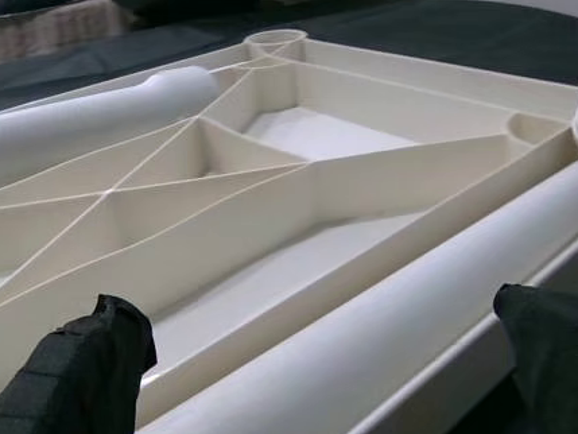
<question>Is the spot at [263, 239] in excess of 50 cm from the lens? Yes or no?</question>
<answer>No</answer>
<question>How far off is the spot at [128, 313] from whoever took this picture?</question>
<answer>Around 9.2 cm</answer>
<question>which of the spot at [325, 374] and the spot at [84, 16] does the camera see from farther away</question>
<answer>The spot at [84, 16]</answer>
